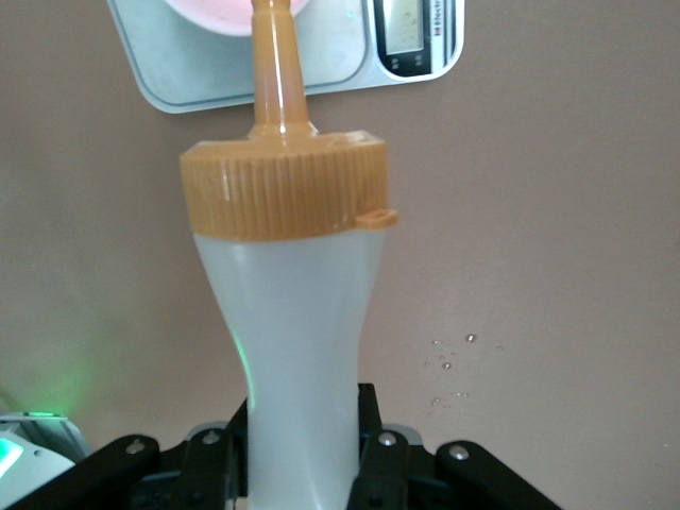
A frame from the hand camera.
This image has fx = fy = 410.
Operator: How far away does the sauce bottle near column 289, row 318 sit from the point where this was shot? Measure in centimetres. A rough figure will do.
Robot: 9
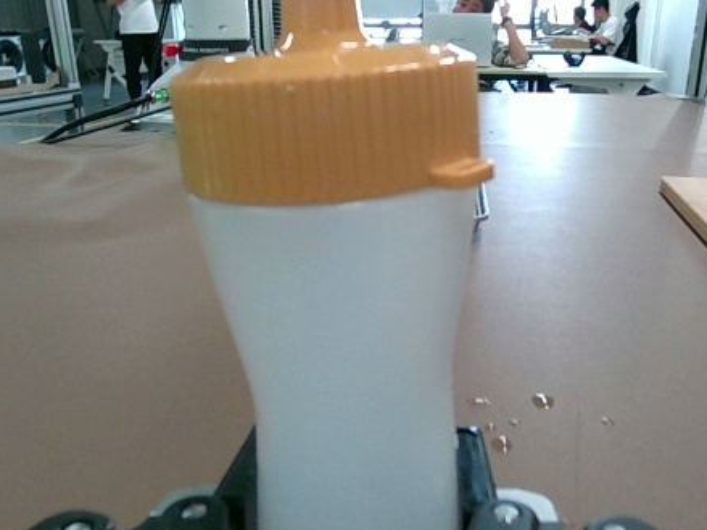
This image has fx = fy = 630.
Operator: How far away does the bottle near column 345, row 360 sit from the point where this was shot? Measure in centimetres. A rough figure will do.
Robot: 11
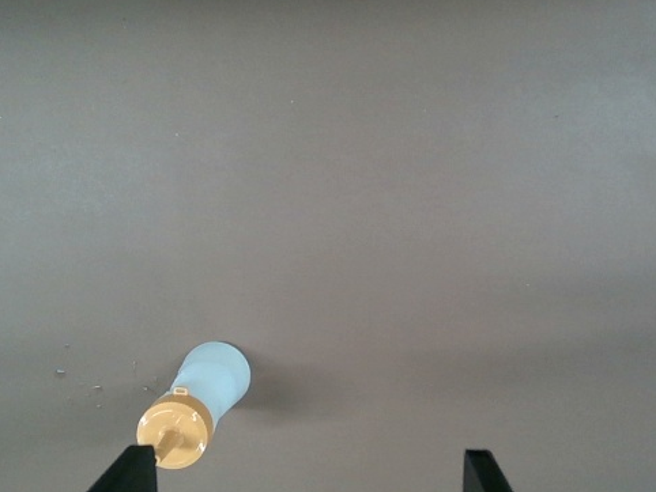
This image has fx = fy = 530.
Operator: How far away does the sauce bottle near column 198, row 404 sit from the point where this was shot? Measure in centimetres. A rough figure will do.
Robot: 40
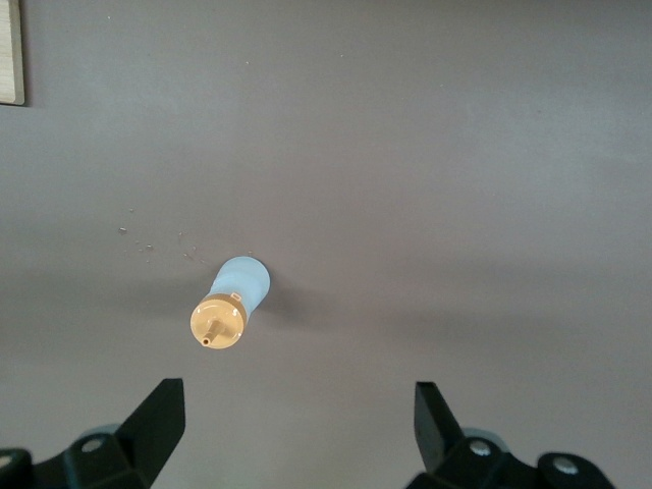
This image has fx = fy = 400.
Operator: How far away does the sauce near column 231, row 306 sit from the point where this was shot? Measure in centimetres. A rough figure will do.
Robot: 39
